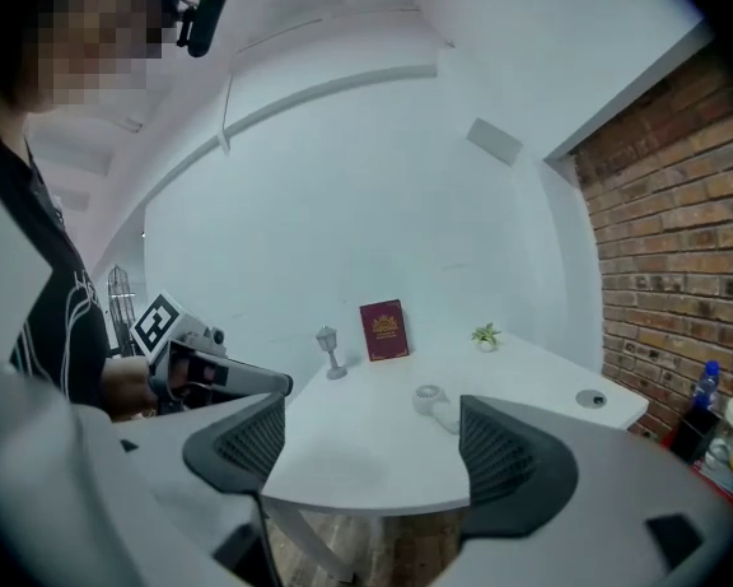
<question>Quick one: depth of the spot at (480, 377)? A rough figure will do. Reply in plain English.</question>
<answer>I'd estimate 45 cm.</answer>
<question>Estimate depth: the fan located at (434, 405). A rough figure will do. Reply in plain English.</question>
<answer>Looks like 35 cm.</answer>
<question>what depth is the spot at (484, 163) at
A rough figure will do. Reply in plain English.</question>
<answer>It's roughly 67 cm from the lens.</answer>
